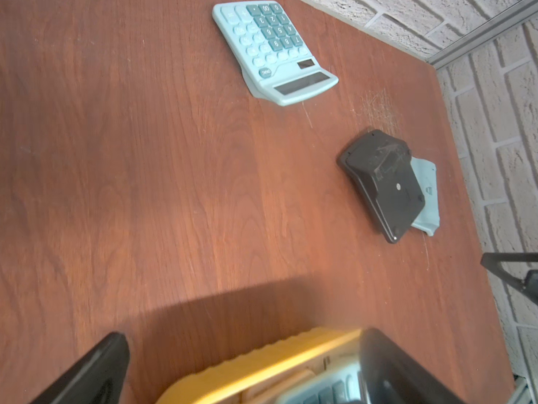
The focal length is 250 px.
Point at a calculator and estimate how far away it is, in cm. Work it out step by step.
Position in the image: (284, 75)
Edges: (228, 2), (305, 99)
Size in pixels = √((305 − 228)² + (99 − 2)²) = 124 px
Physical size ≈ 15.1 cm
Depth = focal length × physical size / size in pixels = 250 × 15.1 / 124 = 30.4 cm
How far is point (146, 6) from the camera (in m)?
0.260
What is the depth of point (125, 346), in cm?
9.5
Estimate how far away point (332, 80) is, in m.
0.327
